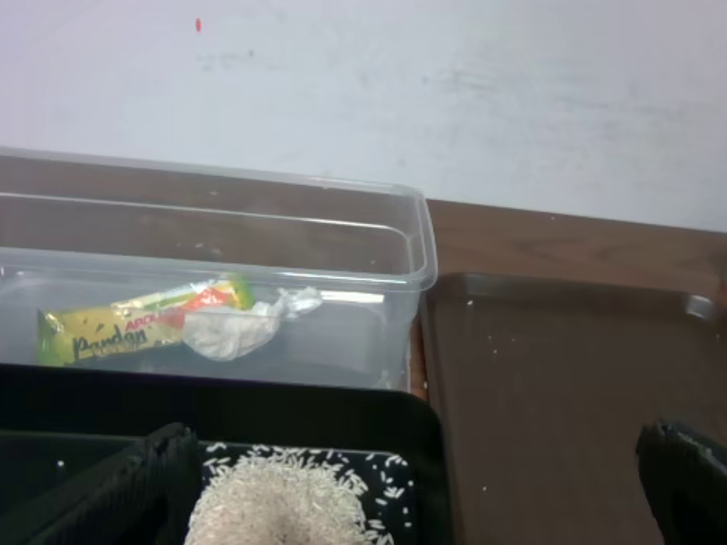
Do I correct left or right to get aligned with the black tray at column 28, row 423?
left
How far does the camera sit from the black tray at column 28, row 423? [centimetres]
26.5
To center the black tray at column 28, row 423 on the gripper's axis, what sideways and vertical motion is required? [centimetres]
21.2 left and 11.7 down
